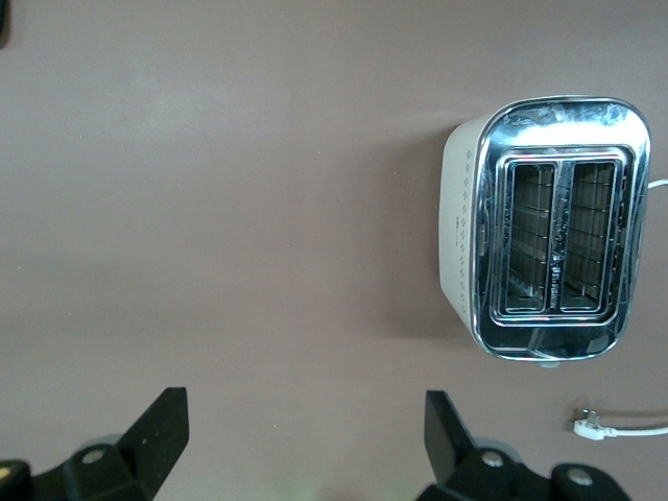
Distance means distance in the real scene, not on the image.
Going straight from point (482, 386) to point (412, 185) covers 31.9 cm.
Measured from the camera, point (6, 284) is 59.9 cm away.
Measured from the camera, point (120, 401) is 63.2 cm away.
